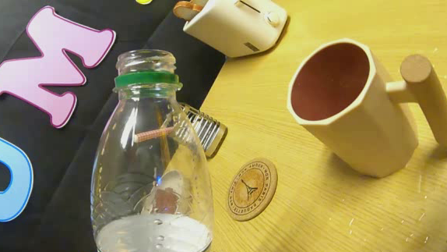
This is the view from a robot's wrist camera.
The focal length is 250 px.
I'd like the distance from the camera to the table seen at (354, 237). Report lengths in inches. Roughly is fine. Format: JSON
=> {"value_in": 7}
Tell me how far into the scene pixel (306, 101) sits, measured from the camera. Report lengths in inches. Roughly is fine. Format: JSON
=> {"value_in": 9}
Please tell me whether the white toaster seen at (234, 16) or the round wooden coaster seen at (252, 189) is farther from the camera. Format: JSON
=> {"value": "white toaster"}
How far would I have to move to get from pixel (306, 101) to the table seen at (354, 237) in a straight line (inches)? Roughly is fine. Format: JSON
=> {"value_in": 6}
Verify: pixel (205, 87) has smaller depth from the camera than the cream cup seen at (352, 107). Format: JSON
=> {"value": false}
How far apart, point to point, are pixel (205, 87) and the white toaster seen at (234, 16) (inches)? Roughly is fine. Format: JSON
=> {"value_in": 13}
